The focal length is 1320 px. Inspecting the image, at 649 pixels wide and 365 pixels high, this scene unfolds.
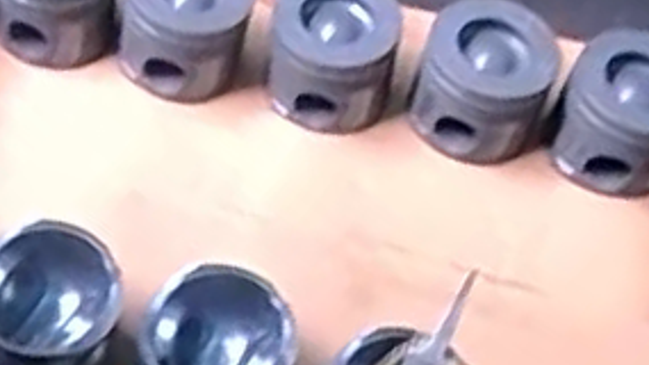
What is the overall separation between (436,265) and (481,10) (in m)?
0.167

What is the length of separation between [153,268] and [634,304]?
30.3 cm

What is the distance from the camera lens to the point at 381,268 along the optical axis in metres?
0.839

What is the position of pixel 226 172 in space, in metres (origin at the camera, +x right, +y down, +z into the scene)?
(-0.064, -0.007, 0.867)

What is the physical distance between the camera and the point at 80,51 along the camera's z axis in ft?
2.839

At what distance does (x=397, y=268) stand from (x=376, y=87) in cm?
11.9

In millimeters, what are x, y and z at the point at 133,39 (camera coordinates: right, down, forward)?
(-127, -94, 865)

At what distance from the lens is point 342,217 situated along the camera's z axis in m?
0.860

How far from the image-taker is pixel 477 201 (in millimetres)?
879

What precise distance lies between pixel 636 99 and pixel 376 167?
0.171 metres

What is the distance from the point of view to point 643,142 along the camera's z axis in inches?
33.72

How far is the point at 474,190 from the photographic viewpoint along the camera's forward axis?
883 millimetres

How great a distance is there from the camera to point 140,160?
0.867 metres

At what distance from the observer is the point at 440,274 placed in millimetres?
836

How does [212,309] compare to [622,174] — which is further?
[622,174]

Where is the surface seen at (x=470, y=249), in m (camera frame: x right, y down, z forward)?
(0.092, 0.042, 0.854)

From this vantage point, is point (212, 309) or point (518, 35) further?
point (518, 35)

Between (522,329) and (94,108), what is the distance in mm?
313

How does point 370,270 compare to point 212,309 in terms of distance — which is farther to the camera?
point 370,270

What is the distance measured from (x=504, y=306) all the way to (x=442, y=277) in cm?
4.3

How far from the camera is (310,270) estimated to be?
83.5cm
